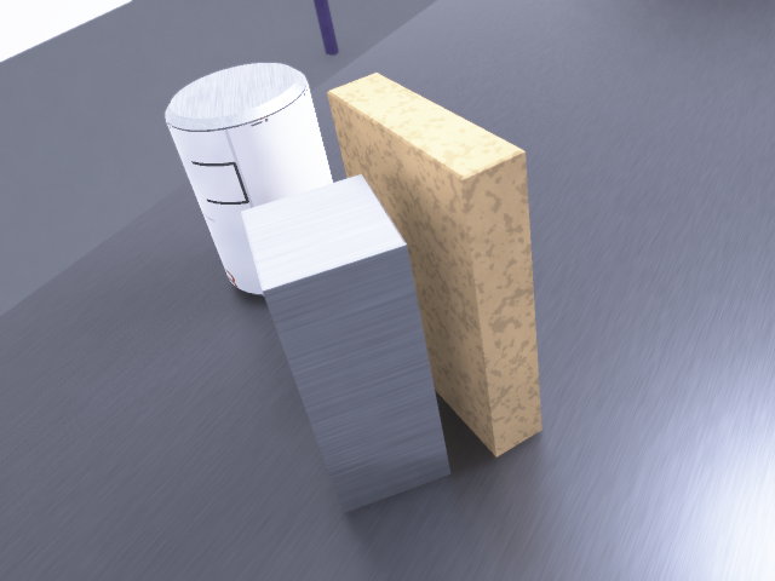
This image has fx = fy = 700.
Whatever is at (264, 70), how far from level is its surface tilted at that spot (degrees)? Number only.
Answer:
0
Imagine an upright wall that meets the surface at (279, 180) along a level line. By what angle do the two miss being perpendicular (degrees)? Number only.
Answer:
90
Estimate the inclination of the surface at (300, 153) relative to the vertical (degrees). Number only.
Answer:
0
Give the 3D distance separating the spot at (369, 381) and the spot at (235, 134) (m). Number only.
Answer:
0.15
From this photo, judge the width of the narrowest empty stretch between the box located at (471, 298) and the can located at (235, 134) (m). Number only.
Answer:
0.06
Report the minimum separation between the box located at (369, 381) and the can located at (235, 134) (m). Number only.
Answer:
0.10
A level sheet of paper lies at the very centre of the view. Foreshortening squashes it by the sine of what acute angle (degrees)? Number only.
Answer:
38
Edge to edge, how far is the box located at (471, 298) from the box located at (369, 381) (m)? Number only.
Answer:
0.01
